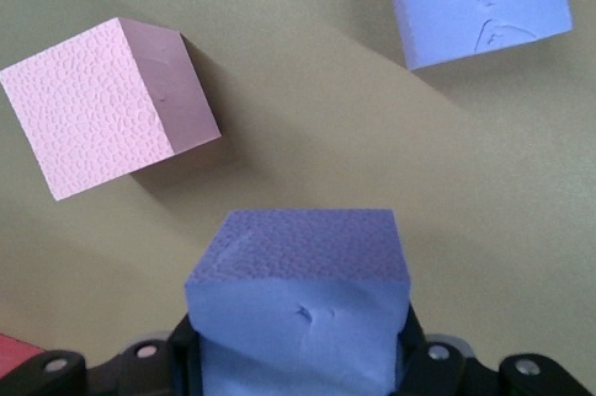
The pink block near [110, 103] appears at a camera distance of 20 cm.
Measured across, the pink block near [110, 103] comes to 8 cm.
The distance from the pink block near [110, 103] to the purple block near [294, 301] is 12 cm.
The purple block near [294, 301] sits 13 cm from the camera.
